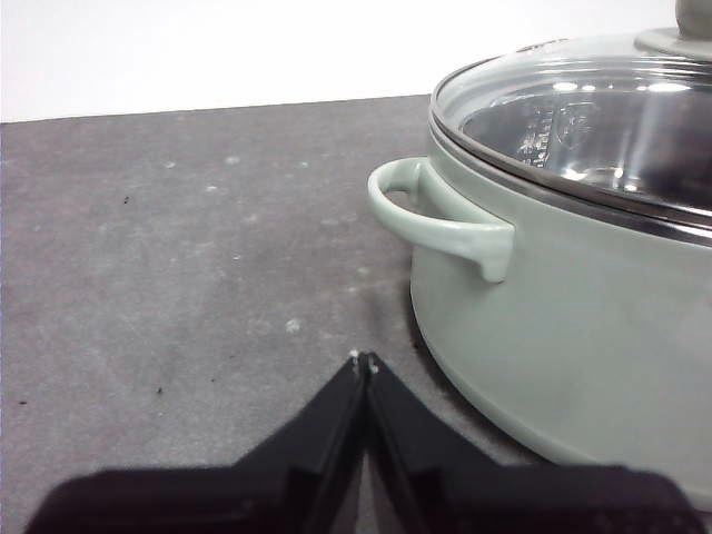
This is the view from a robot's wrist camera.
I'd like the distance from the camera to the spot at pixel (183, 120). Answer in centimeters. Close to 66.4 cm.
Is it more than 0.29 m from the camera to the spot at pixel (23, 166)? yes
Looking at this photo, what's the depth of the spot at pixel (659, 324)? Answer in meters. Maybe 0.159 m.
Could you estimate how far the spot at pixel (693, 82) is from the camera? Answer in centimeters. The camera is 31.1 cm from the spot at pixel (693, 82).
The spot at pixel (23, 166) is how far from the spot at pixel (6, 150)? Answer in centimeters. My estimate is 6.9 cm.
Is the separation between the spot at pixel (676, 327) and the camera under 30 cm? yes
